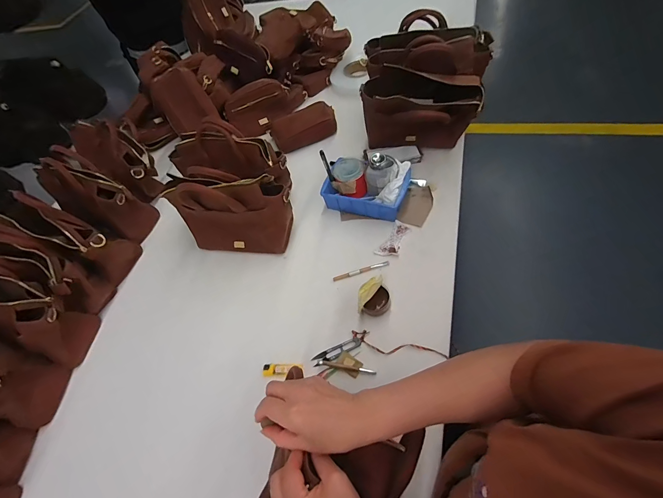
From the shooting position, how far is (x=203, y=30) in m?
1.239

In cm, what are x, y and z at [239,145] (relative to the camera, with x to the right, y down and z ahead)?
(-21.0, -23.5, 71.1)

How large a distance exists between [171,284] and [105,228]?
0.896ft

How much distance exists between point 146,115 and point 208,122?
1.948ft

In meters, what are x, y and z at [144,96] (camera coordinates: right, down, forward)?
(-0.672, -0.549, 1.121)

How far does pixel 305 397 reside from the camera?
0.337 metres

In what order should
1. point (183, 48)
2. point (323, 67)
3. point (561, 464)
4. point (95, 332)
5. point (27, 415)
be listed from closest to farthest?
point (561, 464) < point (27, 415) < point (95, 332) < point (323, 67) < point (183, 48)

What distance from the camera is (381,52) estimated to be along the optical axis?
796mm

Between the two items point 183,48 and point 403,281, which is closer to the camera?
point 403,281

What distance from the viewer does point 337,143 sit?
95.9 cm

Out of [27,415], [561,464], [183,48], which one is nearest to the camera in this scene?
[561,464]

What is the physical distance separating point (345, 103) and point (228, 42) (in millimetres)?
419

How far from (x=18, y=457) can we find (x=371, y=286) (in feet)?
2.458

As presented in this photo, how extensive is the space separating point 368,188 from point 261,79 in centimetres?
52.5

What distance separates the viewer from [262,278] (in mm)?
763

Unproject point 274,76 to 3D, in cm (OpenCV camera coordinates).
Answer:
(-18.5, -55.4, 100.4)

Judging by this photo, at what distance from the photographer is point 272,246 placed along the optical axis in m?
0.747

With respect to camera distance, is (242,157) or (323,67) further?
(323,67)

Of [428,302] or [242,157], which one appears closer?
[428,302]

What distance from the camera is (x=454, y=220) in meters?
0.747

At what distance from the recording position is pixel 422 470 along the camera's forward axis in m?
0.509

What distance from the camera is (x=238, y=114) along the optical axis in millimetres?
998

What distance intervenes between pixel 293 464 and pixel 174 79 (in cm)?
98.3
